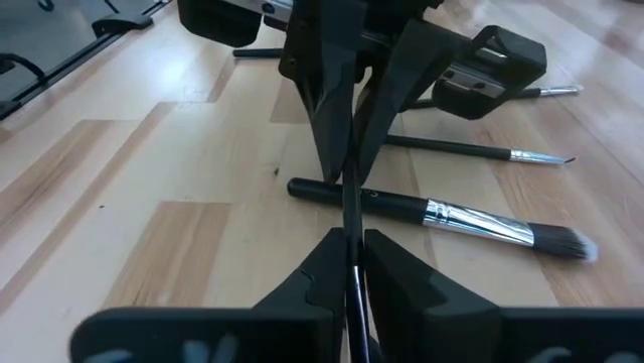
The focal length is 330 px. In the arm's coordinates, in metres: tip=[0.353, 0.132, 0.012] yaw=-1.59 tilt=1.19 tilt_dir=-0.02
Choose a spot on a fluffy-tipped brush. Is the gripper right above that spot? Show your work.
Fluffy-tipped brush: at (559, 241)
Spot straight below the gripper: (347, 286)
Gap right in the picture ~ 0.090 m
Gap up in the picture ~ 0.017 m
Picture right, in the arm's axes = (cos(yaw), sin(yaw)) = (cos(-1.59), sin(-1.59)) = (-0.019, -1.000)
Picture up, in the arm's axes = (-sin(yaw), cos(yaw)) = (1.000, -0.019)
Move = gap right * picture right + gap up * picture up = 0.090 * (-0.019, -1.000) + 0.017 * (1.000, -0.019) = (0.015, -0.090) m
Goal = tip + move = (0.353, 0.132) + (0.015, -0.090) = (0.368, 0.042) m
Distance to move = sqrt(0.015**2 + (-0.090)**2) = 0.091 m
Lined up (within 0.02 m)? 0.091 >= 0.02, so no
